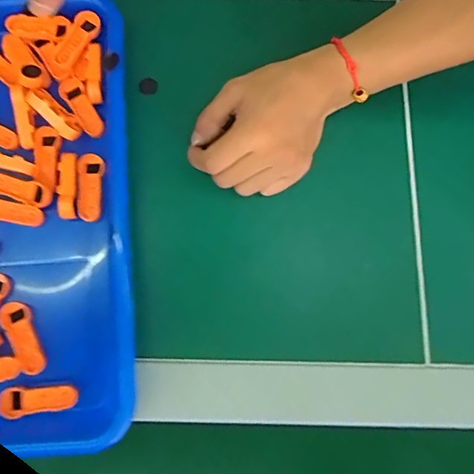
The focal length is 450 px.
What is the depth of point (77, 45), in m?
0.348
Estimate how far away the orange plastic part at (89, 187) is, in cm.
34.2
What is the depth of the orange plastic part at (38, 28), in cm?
35.8
